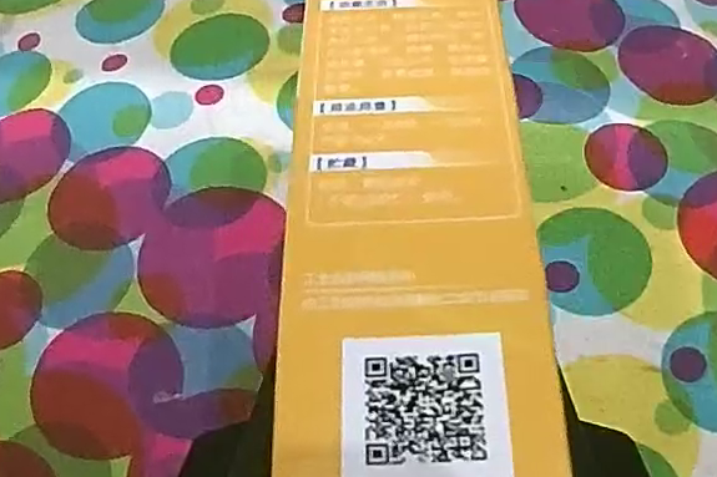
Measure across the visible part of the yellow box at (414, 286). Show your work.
Real size ≈ 3.0 cm
Edges: (282, 286), (545, 286)
Apparent size = 545 − 282 = 263 px
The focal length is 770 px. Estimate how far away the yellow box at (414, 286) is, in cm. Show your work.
Distance = focal length × real size / apparent size = 770 × 3.0 / 263 = 8.8 cm
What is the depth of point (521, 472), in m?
0.073
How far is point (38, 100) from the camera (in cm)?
17.3
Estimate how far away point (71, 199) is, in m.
0.154
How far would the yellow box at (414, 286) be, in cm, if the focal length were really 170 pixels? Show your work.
Distance = focal length × real size / apparent size = 170 × 3.0 / 263 = 1.9 cm
